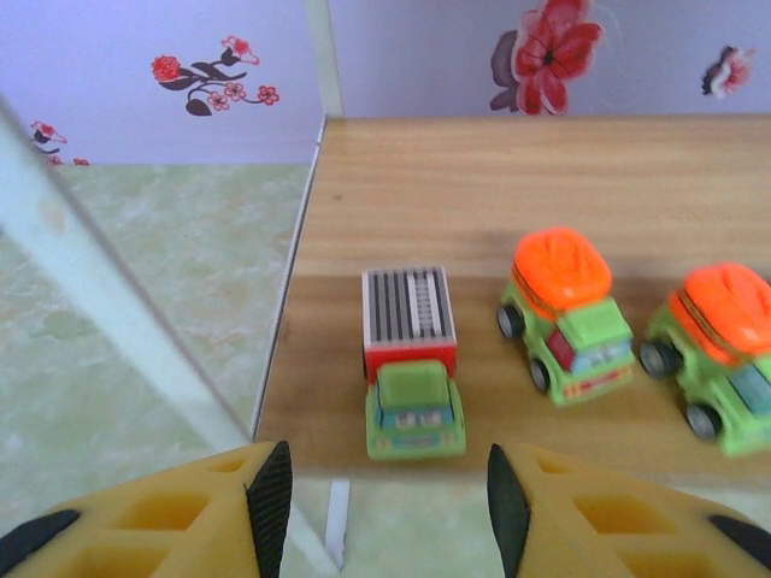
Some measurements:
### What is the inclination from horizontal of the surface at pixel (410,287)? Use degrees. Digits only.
0

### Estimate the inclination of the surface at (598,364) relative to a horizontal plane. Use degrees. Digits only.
75

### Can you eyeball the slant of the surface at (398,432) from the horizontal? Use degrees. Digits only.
68

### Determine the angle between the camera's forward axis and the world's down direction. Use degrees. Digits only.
39

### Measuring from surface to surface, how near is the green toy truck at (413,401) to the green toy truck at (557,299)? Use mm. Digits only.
24

